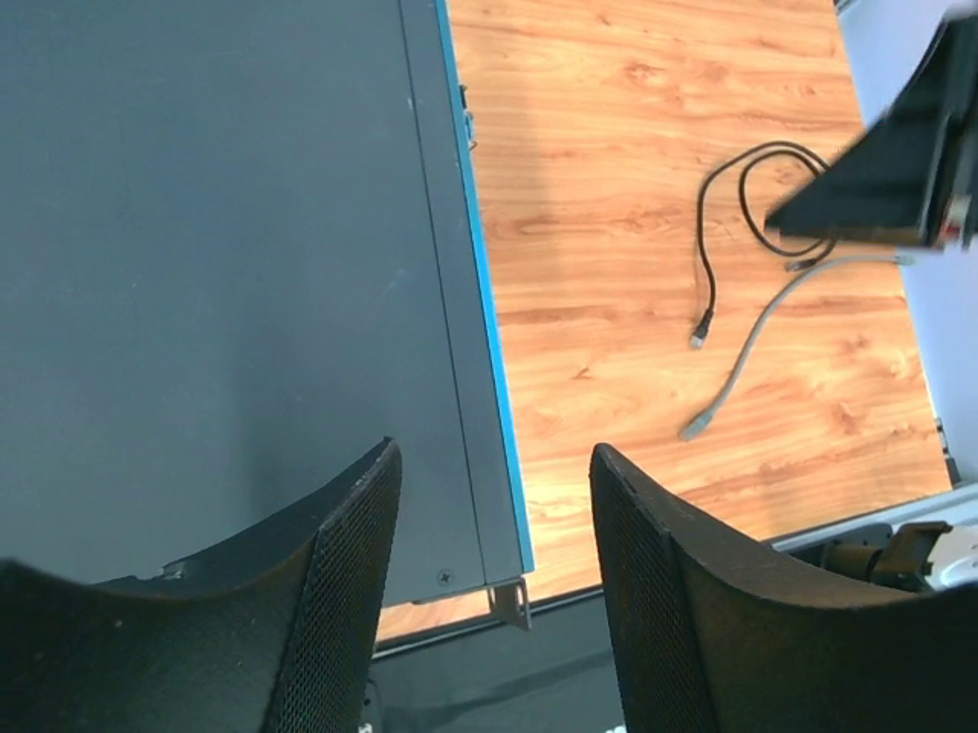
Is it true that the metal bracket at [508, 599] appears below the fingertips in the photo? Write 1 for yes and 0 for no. 1
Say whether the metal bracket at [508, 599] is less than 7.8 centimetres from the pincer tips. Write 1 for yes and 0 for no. 0
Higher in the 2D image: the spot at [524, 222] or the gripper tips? the spot at [524, 222]
